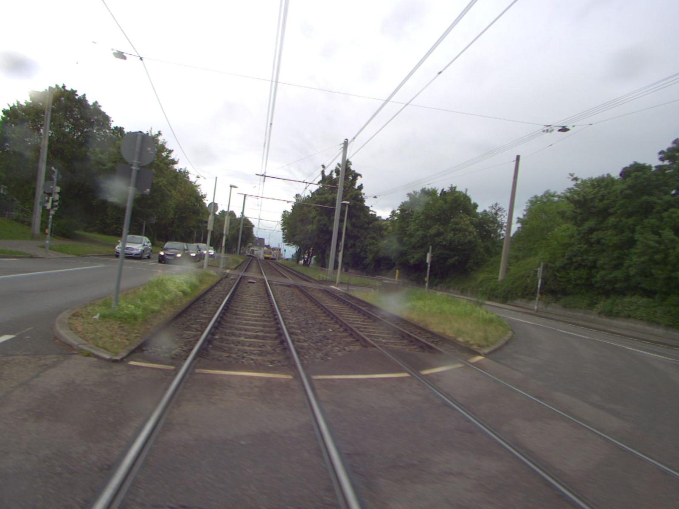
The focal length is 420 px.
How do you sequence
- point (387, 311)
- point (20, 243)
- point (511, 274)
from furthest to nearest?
point (511, 274) → point (20, 243) → point (387, 311)

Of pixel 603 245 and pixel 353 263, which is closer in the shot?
pixel 603 245

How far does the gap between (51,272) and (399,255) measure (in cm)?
4287

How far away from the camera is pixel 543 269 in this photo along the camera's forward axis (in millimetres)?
31725

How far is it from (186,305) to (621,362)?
34.9 feet

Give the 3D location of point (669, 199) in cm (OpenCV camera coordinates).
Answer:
(1715, -275, 2299)

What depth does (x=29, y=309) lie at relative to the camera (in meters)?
7.19

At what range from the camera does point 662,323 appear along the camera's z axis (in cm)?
2297

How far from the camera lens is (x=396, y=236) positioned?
2095 inches

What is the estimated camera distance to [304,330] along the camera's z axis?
970 centimetres

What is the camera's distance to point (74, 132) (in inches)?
1429

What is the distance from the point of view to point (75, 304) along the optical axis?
26.6 ft

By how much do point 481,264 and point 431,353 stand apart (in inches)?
1438

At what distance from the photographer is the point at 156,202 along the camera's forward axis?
3784cm

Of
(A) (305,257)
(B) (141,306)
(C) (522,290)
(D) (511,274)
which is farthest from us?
(A) (305,257)

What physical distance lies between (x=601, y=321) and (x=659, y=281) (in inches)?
183

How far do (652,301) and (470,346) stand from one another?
2040 cm

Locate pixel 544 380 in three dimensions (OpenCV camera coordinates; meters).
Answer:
(3.37, 2.00, 7.06)

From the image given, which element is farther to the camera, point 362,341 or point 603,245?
point 603,245

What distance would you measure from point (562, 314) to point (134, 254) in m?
29.6

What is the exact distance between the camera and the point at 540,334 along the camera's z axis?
47.7 ft

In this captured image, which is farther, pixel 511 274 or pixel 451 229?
pixel 451 229

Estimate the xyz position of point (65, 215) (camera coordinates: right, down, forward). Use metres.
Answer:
(-24.47, -3.32, 36.00)
